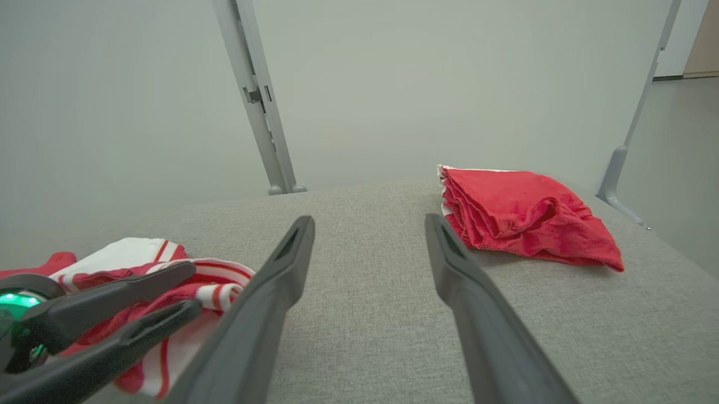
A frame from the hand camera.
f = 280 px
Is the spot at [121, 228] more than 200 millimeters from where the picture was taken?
yes
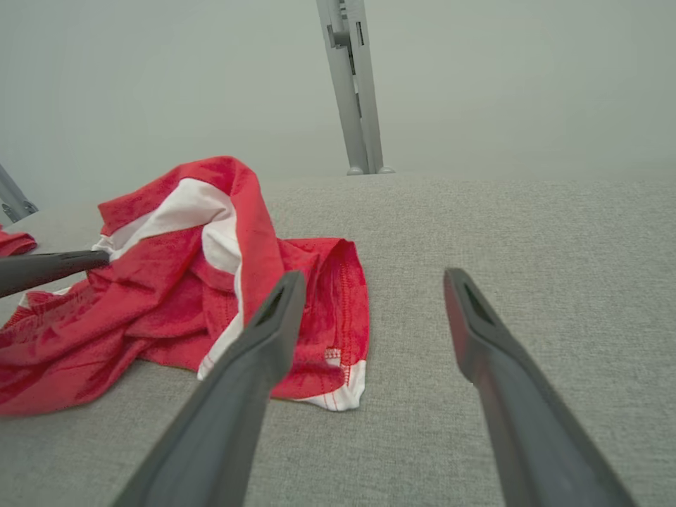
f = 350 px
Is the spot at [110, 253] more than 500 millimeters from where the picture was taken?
no
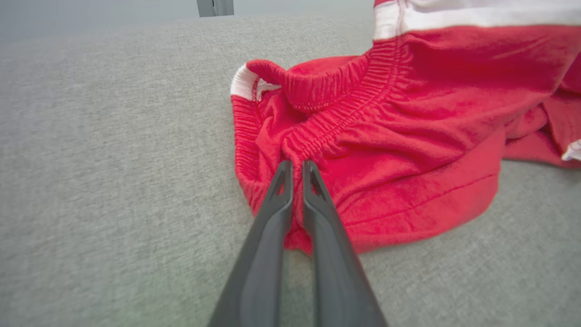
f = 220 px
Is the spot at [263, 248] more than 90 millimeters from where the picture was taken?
no
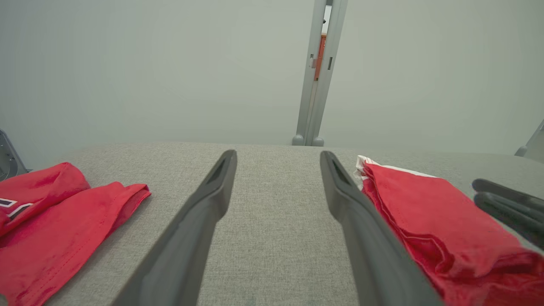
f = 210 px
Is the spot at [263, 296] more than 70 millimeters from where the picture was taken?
yes
